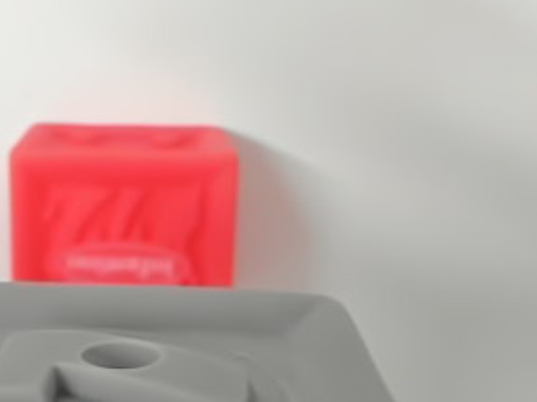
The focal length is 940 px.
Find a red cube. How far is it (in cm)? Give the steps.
Location: (117, 202)
Edge pixels: (11, 202), (235, 206)
Size in pixels = √((235 − 11)² + (206 − 202)²) = 224 px
Actual size ≈ 5.2 cm
Distance from the camera = focal length × actual size ÷ size in pixels = 940 × 5.2 ÷ 224 = 21.8 cm
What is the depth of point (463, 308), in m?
0.28
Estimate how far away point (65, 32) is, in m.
0.26
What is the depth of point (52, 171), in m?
0.21
